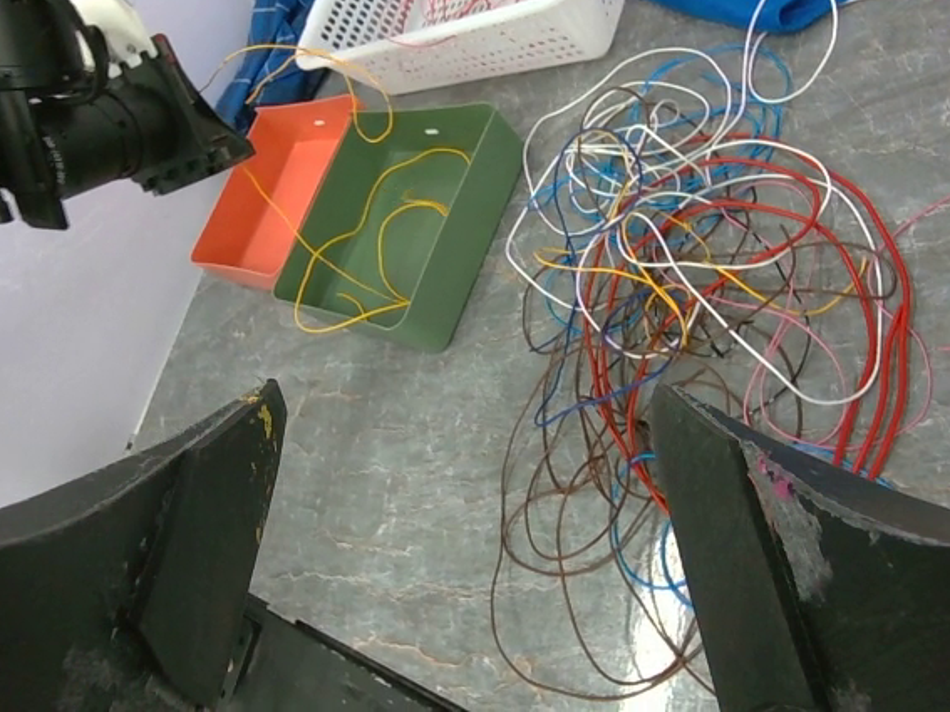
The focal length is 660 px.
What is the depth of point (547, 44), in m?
0.54
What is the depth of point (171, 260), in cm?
86.7
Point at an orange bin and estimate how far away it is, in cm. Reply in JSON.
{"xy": [245, 243], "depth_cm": 76.8}
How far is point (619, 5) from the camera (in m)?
0.54
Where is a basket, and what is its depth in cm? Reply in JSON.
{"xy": [553, 12], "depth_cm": 48.2}
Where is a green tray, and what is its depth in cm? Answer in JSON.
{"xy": [434, 252], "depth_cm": 49.7}
